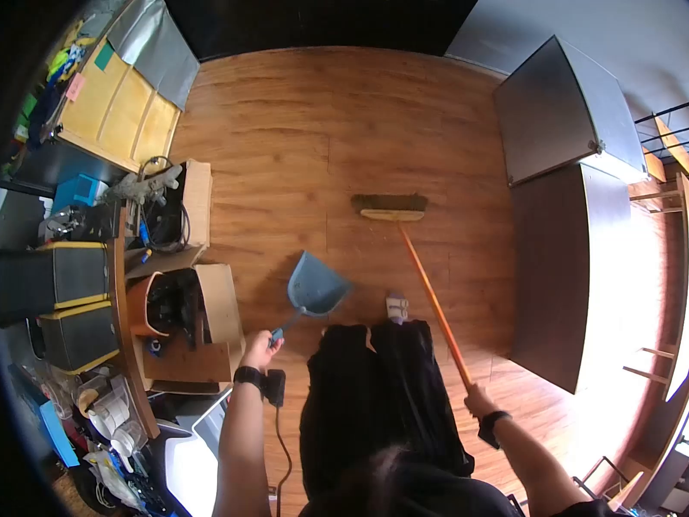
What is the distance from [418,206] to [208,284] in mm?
996

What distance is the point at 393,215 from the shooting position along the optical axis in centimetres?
120.3

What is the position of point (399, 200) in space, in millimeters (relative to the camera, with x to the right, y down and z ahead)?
(259, -281, 1242)

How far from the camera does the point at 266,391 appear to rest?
1.400 feet

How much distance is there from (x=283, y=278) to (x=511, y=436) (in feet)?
3.644

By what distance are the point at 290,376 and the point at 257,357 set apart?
85.7 centimetres

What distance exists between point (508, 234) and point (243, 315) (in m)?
1.428

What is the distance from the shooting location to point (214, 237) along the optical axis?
121.7cm

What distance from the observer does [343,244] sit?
1247 mm

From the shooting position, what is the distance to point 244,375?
16.47 inches

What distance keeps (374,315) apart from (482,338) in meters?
0.613

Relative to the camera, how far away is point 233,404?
0.361 metres

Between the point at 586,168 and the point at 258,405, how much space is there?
53.40 inches

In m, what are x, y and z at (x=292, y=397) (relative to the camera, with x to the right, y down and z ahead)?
(-0.290, 0.697, 1.203)

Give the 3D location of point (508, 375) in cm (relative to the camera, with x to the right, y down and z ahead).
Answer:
(94.0, 69.4, 122.0)

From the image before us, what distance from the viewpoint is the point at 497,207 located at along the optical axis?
3.914 ft

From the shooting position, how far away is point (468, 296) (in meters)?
1.220

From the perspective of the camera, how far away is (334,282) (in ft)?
4.062
